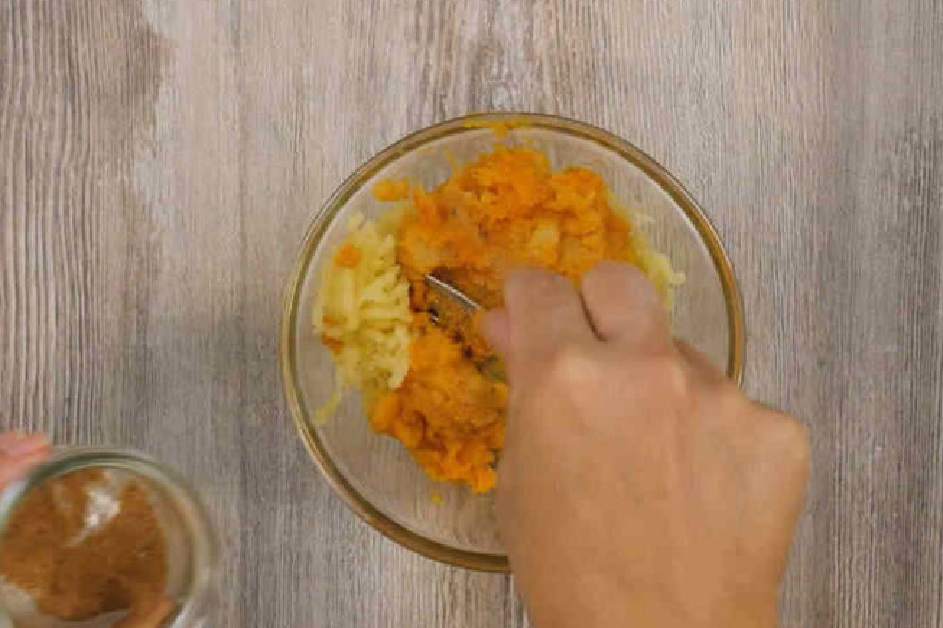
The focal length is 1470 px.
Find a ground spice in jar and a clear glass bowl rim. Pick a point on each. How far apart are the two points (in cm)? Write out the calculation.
Ground spice in jar: pixel (90, 553), depth ≈ 54.9 cm
Clear glass bowl rim: pixel (358, 182), depth ≈ 58.9 cm
Offset across the image ≈ 17.5 cm
Depth offset = 58.9 − 54.9 = 4.0 cm
Distance = √(offset across the image² + depth offset²) = √(17.5² + 4.0²) = 18.0 cm
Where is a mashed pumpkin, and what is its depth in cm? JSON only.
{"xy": [477, 262], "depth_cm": 56.7}
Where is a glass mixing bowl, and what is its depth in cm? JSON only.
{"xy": [431, 166], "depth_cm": 59.9}
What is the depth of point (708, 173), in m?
0.64
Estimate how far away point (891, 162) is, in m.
0.65
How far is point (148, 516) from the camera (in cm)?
56.3
